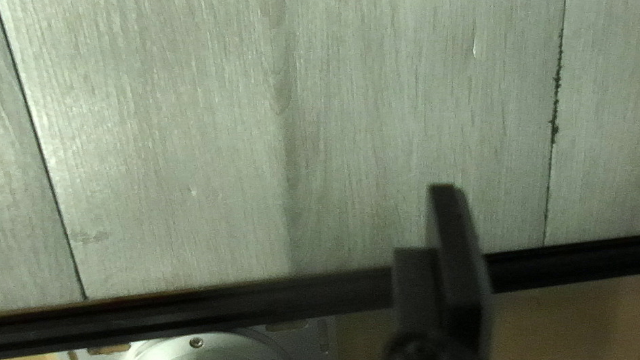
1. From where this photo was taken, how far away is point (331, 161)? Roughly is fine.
approximately 448 mm
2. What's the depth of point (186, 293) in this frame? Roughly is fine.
approximately 489 mm
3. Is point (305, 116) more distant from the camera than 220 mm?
yes
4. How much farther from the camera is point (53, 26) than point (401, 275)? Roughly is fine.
approximately 268 mm
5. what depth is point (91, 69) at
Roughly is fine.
approximately 411 mm
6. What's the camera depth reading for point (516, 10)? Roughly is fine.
approximately 410 mm
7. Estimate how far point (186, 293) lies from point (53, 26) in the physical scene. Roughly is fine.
approximately 187 mm
